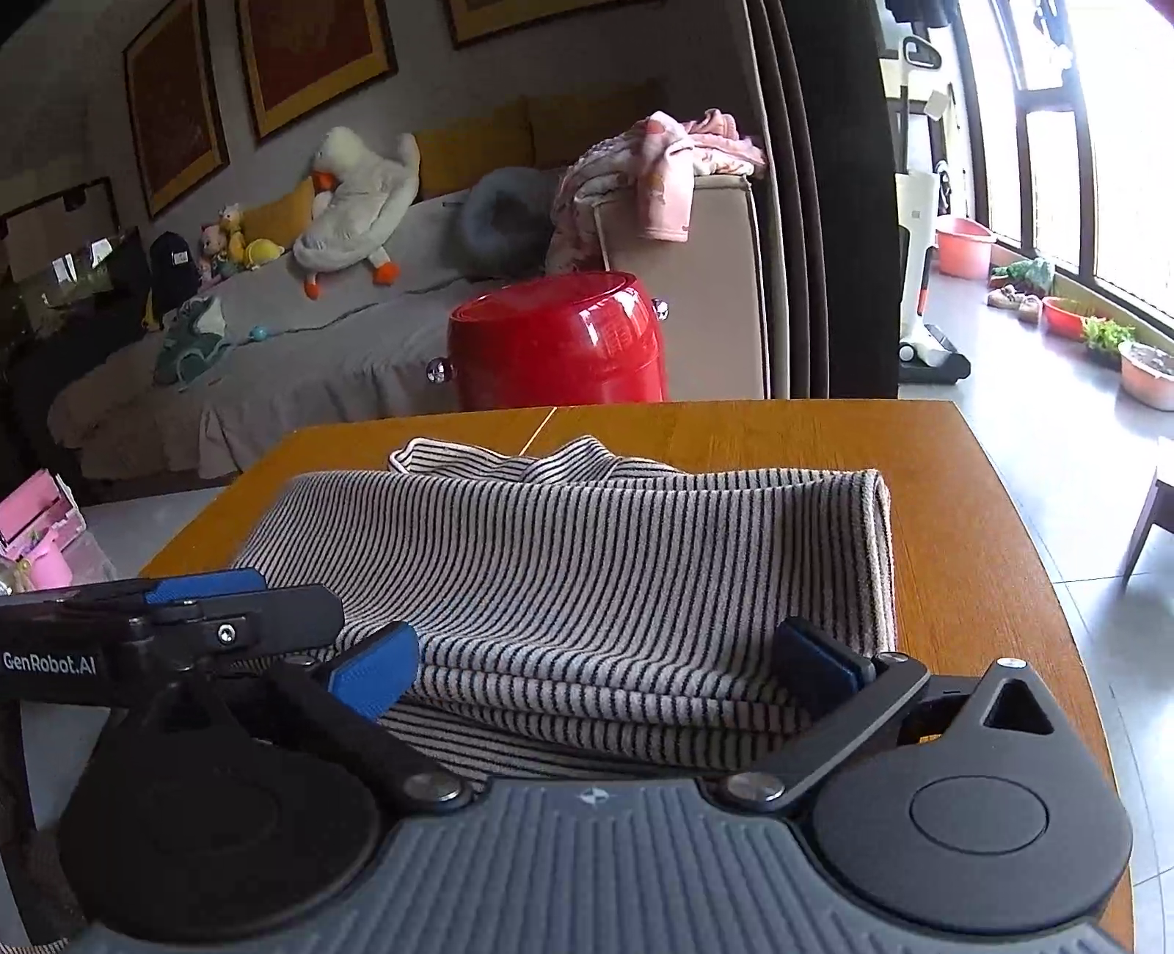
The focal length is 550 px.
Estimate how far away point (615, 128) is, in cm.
132.8
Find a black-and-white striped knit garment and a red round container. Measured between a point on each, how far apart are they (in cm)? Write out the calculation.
Black-and-white striped knit garment: pixel (593, 604), depth ≈ 18.0 cm
Red round container: pixel (560, 339), depth ≈ 56.2 cm
Gap across the image ≈ 20.6 cm
Depth gap = 56.2 - 18.0 = 38.2 cm
Distance = √(gap across the image² + depth gap²) = √(20.6² + 38.2²) = 43.4 cm
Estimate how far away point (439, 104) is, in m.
1.403
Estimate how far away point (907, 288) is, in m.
1.412
